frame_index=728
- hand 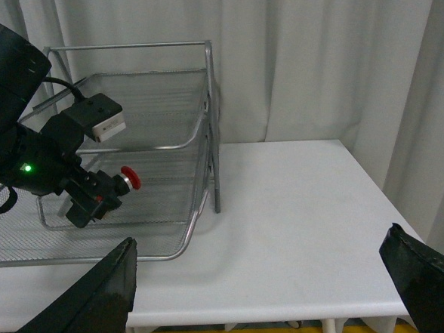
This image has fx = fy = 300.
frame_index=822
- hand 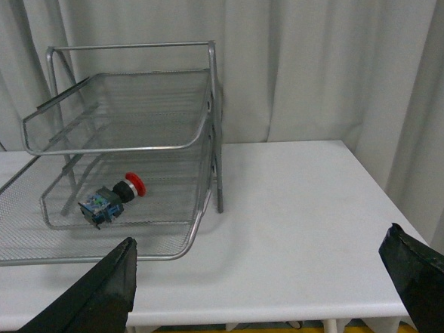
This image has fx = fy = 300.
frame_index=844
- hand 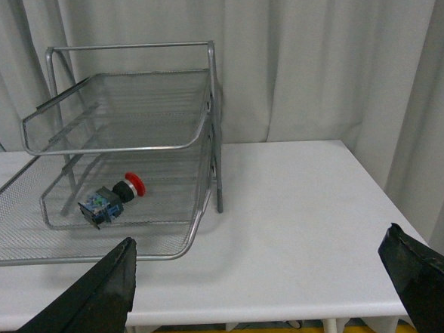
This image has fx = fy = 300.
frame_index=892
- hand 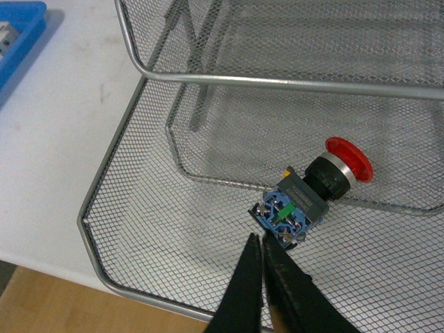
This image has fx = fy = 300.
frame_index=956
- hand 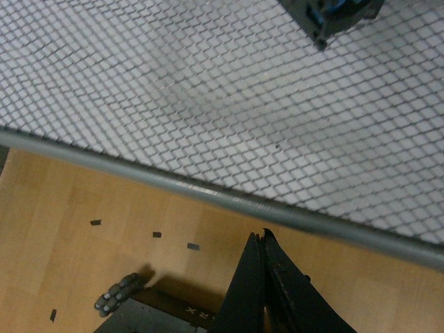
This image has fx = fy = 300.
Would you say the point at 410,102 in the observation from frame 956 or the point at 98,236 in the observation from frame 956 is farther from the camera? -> the point at 98,236 in the observation from frame 956
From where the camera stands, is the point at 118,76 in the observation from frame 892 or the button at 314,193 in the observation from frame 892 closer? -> the button at 314,193 in the observation from frame 892
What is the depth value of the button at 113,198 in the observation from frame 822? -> about 0.370 m
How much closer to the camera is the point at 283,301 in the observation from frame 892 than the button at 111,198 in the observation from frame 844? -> 0.300 m
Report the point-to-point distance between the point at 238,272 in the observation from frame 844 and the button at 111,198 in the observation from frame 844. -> about 0.198 m
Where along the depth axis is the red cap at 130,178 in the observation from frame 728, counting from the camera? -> about 0.373 m
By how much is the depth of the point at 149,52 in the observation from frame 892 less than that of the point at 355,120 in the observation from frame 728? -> 0.503 m
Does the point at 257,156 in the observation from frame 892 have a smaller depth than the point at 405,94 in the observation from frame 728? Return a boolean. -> true
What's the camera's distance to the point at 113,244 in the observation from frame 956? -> about 1.017 m
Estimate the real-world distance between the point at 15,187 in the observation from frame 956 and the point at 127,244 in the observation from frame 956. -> about 0.493 m
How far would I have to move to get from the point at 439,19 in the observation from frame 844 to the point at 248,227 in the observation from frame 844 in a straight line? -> about 0.538 m
